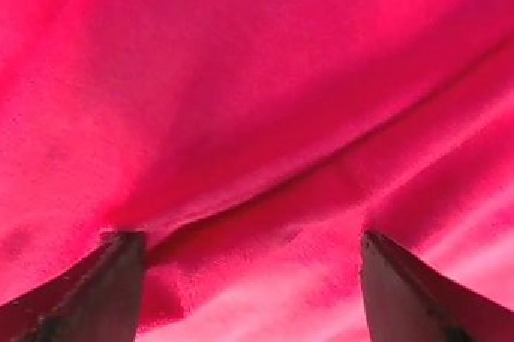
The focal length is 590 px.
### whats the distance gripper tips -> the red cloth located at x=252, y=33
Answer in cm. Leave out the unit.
6.1

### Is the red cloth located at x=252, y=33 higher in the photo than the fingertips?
yes

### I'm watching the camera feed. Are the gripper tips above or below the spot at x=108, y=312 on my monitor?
above

